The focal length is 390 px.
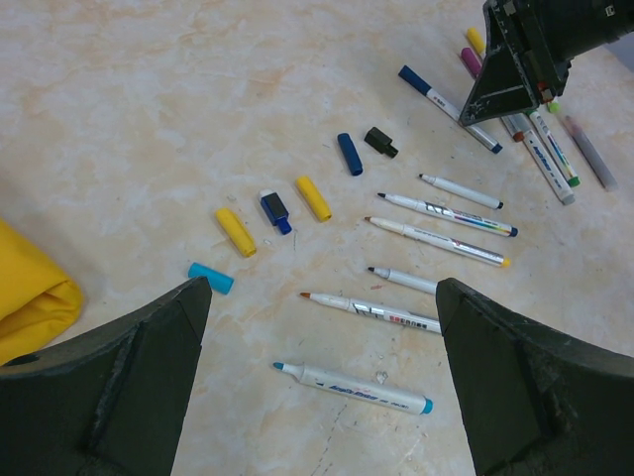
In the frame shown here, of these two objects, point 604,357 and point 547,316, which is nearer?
point 604,357

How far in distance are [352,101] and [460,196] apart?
0.145 meters

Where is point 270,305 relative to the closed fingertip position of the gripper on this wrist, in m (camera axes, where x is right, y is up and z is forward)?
(-0.038, -0.029, 0.129)

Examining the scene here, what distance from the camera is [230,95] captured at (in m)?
0.361

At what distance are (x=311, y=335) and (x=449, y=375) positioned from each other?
107 millimetres

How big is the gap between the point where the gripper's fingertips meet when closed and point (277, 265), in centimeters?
14.9

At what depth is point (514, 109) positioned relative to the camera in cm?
36.3

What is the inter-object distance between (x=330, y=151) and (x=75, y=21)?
26.9 cm

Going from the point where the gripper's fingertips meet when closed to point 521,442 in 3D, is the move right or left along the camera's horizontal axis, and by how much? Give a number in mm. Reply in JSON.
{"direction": "right", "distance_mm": 44}

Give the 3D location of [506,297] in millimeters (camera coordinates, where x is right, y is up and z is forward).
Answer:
(157, -51, 328)

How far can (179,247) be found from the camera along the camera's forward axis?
282mm

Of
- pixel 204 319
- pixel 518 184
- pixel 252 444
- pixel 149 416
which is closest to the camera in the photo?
pixel 149 416

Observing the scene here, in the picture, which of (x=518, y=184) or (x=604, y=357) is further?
(x=518, y=184)

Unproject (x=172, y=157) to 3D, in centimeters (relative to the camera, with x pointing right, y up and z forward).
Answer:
(-12.2, 6.7, 31.6)

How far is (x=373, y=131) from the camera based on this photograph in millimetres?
366

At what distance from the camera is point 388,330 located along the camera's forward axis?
290 mm

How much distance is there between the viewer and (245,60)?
1.270ft

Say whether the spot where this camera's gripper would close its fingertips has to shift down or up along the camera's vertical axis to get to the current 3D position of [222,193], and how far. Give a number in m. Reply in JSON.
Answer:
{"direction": "up", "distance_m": 0.055}

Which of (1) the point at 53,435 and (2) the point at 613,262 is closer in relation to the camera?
(1) the point at 53,435

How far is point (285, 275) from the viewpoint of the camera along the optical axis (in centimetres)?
29.1

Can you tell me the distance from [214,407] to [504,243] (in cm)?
28.1

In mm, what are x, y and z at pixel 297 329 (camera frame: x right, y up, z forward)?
(-17, -64, 274)

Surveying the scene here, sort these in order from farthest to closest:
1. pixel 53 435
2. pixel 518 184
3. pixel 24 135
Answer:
pixel 518 184 → pixel 24 135 → pixel 53 435

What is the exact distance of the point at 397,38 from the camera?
1.531ft

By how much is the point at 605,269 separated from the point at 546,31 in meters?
0.227

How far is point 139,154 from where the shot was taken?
310mm

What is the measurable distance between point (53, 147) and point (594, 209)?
511 millimetres
